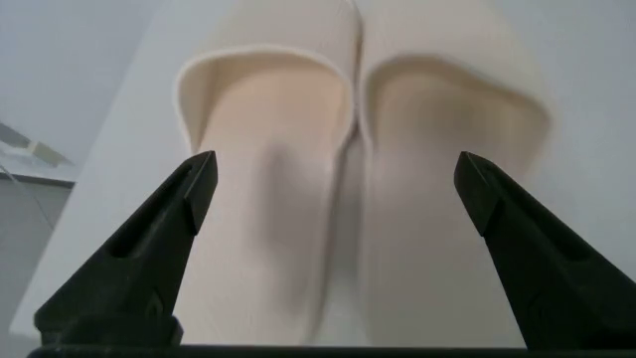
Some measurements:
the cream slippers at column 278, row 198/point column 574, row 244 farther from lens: the cream slippers at column 278, row 198
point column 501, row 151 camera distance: 190 millimetres
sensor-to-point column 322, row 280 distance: 169 millimetres
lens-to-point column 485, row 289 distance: 158 millimetres
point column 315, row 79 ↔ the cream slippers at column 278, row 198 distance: 91 millimetres
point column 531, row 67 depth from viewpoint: 206 millimetres
